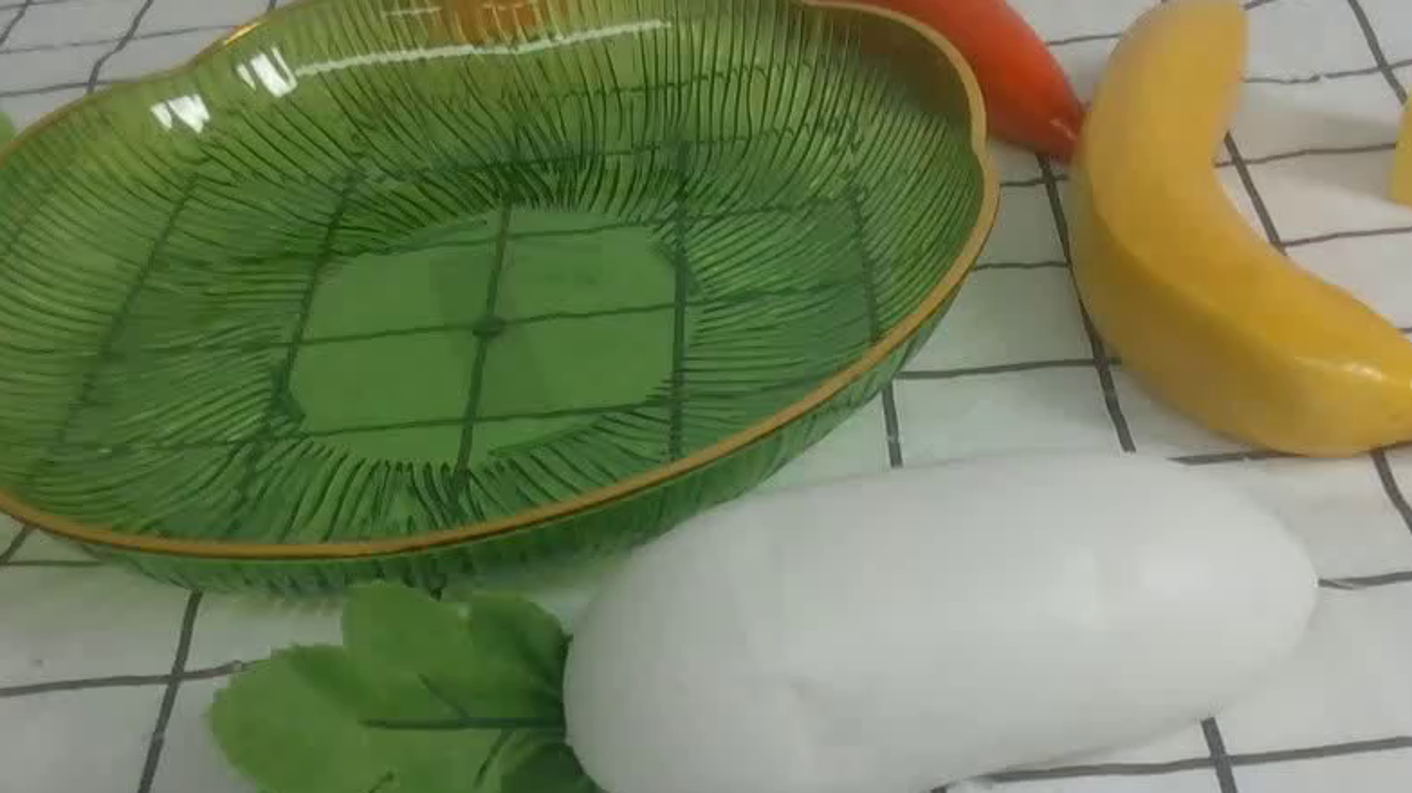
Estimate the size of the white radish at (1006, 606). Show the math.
Real size ~ 12.4 cm
Edge pixels: (565, 710), (1293, 539)
Size in pixels = sqrt((1293 - 565)**2 + (710 - 539)**2) = 748 px
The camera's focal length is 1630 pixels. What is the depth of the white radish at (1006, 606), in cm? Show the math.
Distance from the camera = focal length * real size / size in pixels = 1630 * 12.4 / 748 = 27.0 cm
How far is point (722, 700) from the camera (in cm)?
25.0
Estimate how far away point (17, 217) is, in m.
0.406
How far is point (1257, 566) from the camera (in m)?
0.266
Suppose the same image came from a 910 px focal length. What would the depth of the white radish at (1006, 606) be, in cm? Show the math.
Distance from the camera = focal length * real size / size in pixels = 910 * 12.4 / 748 = 15.1 cm
